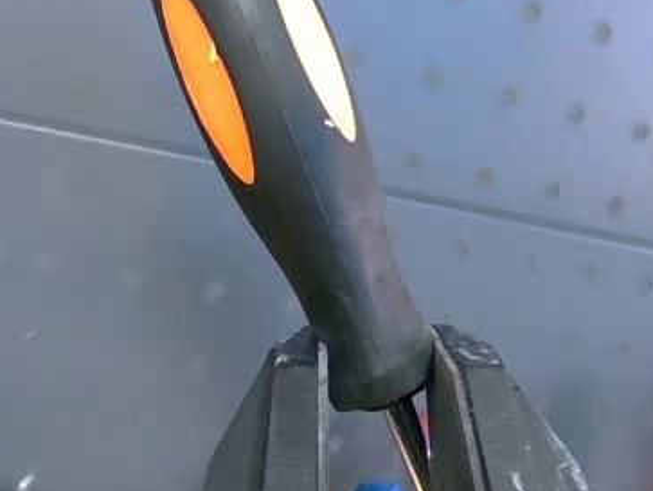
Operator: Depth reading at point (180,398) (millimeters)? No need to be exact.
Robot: 218
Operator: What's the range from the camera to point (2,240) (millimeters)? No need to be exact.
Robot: 195
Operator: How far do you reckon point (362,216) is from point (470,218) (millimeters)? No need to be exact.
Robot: 124
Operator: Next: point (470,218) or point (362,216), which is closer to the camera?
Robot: point (362,216)
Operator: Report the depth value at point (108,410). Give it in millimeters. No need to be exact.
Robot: 214
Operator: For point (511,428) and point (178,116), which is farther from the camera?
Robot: point (178,116)
